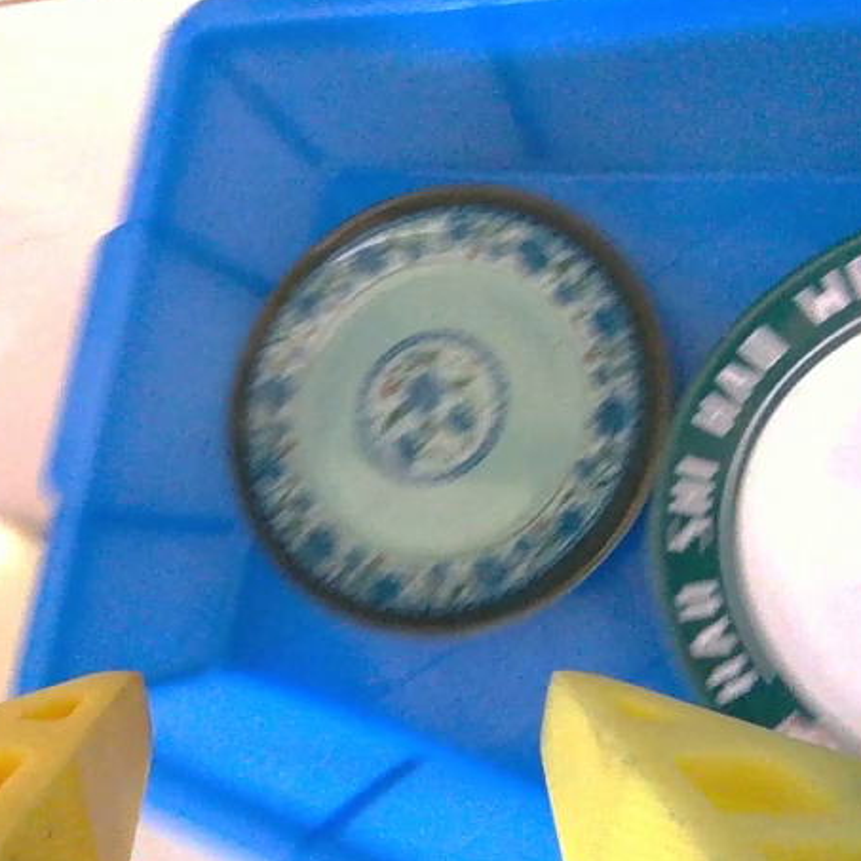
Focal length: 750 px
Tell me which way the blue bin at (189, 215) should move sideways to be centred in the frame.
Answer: right
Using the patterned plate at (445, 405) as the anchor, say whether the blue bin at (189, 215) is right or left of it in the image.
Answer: left
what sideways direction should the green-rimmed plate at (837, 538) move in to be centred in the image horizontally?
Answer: left
